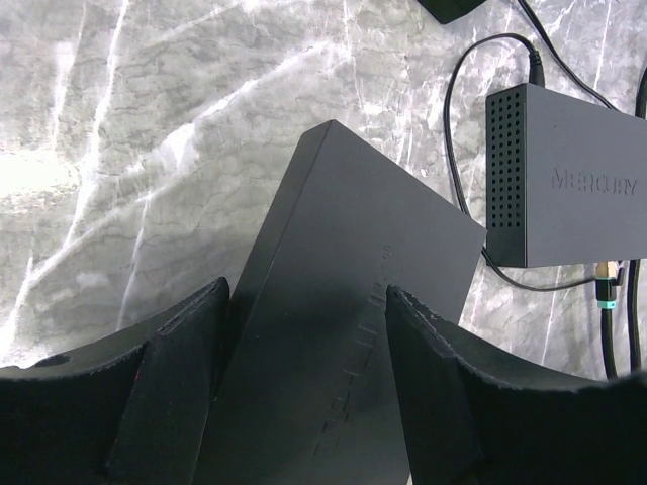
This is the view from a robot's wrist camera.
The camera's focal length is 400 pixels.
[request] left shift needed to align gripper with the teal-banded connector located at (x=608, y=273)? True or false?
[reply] False.
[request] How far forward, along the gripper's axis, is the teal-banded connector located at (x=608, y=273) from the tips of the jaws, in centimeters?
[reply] 8.0
